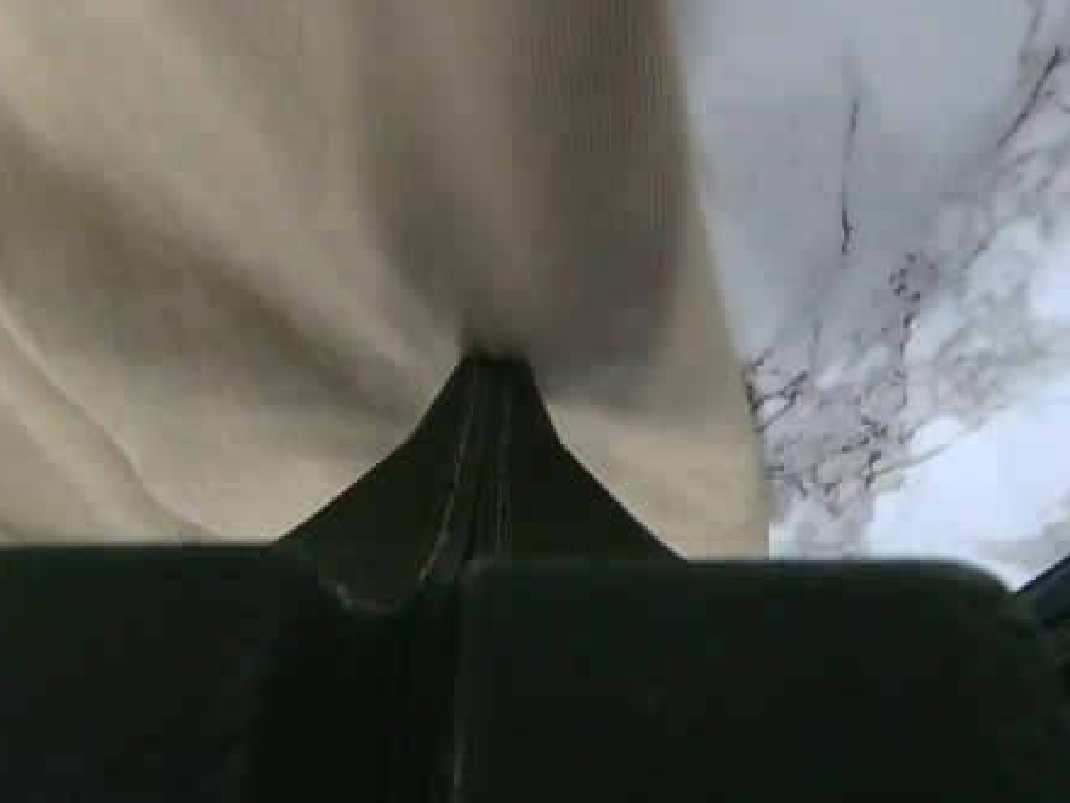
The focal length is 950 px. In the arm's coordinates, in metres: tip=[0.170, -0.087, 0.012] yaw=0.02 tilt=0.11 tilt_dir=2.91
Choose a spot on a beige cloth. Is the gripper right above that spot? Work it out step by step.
Beige cloth: pixel (217, 81)
Going straight down, the gripper lands at: (497, 381)
Error right in the image: about -0.028 m
Error up in the image: about 0.061 m
Image right, in the arm's axes = (cos(yaw), sin(yaw)) = (cos(0.02), sin(0.02)) = (1.000, 0.020)
Image up, in the arm's axes = (-sin(yaw), cos(yaw)) = (-0.020, 1.000)
Move = error right * image right + error up * image up = -0.028 * (1.000, 0.020) + 0.061 * (-0.020, 1.000) = (-0.029, 0.060) m
Goal = tip + move = (0.170, -0.087) + (-0.029, 0.060) = (0.141, -0.027) m
Distance to move = sqrt((-0.029)^2 + 0.060^2) = 0.067 m
Lined up (within 0.02 m)? 0.067 >= 0.02, so no
